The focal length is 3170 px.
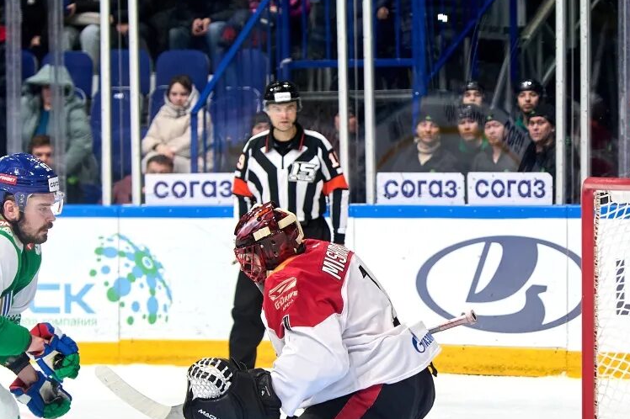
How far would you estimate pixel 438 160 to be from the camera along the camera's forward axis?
49.4 feet

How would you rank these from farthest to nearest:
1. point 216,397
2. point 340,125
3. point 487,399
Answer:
point 340,125 > point 487,399 > point 216,397

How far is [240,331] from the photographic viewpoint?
1293 cm

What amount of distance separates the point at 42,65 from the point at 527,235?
10.2 ft

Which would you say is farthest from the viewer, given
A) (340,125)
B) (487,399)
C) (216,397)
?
(340,125)

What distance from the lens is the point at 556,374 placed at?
557 inches

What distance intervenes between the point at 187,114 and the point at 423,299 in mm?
2059

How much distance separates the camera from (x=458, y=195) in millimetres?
14811

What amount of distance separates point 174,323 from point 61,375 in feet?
24.0

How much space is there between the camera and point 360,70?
50.6 ft

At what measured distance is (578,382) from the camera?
13833mm

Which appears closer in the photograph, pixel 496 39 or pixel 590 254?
pixel 590 254

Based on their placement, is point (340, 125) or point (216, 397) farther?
point (340, 125)

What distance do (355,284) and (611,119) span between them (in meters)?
6.57

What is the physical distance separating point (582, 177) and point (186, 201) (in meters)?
2.16

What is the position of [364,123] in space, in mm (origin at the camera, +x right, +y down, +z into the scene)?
(238, -418, 15327)

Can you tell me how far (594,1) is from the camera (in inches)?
574

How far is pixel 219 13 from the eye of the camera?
1622 centimetres

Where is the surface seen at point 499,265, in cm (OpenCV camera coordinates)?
(83, 25, 1428)

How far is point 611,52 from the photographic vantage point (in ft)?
47.7

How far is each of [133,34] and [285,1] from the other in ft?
2.59

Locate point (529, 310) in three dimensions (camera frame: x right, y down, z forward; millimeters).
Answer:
(964, 456, 14210)

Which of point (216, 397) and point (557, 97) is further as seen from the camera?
point (557, 97)
